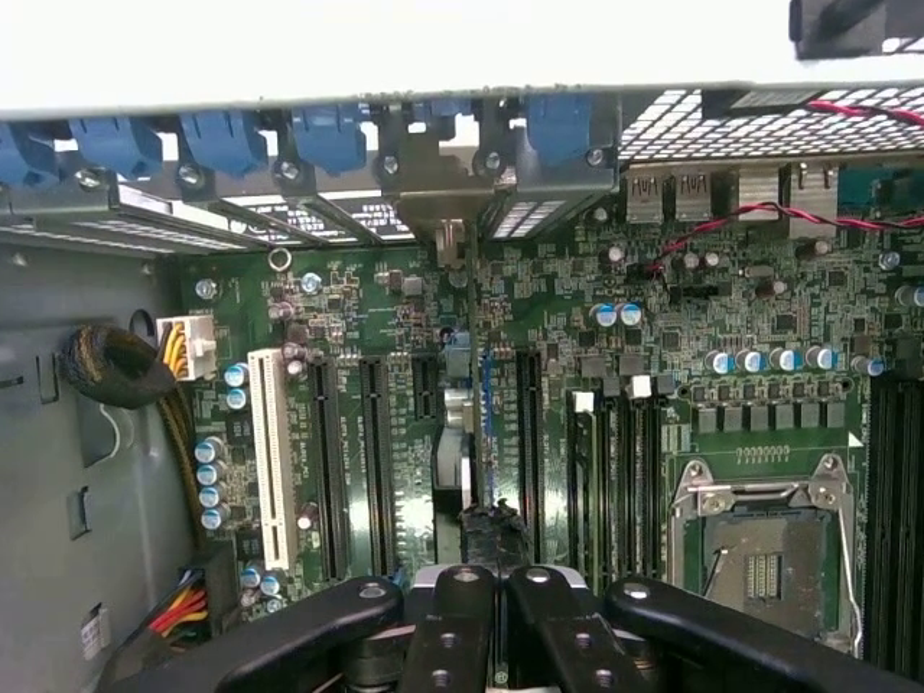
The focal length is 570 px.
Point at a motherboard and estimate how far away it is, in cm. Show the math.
Position in the image: (556, 403)
Edges: (195, 385), (870, 425)
Span in pixels = sqrt((870 - 195)^2 + (425 - 385)^2) = 676 px
Actual span ≈ 27.4 cm
Distance from the camera = focal length * actual span / span in pixels = 570 * 27.4 / 676 = 23.1 cm
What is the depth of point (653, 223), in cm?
20.6
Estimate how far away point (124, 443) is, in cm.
18.7
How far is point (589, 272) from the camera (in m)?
0.22
